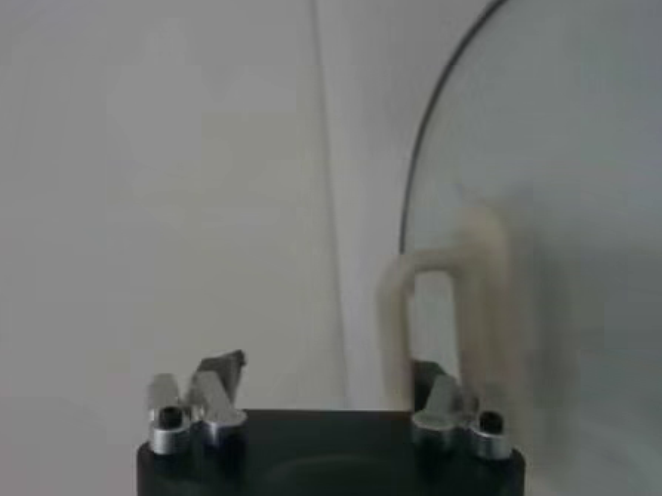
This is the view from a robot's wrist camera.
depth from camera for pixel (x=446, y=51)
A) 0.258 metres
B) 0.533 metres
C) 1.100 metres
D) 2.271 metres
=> A
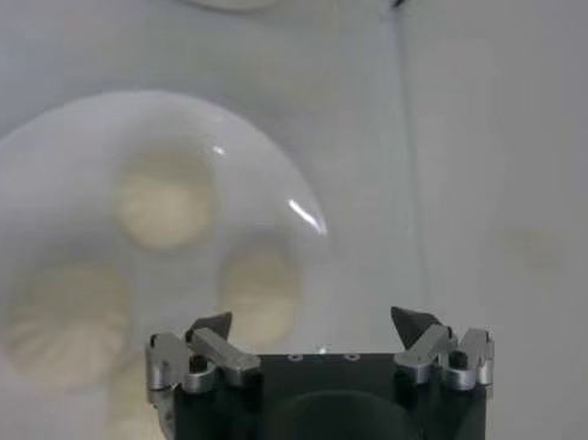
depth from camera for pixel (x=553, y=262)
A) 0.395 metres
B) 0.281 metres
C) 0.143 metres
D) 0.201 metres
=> A
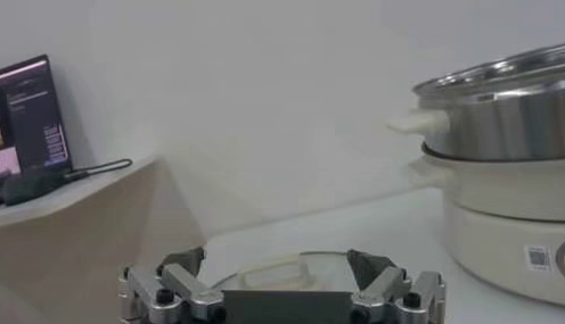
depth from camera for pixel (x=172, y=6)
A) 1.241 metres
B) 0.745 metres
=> B
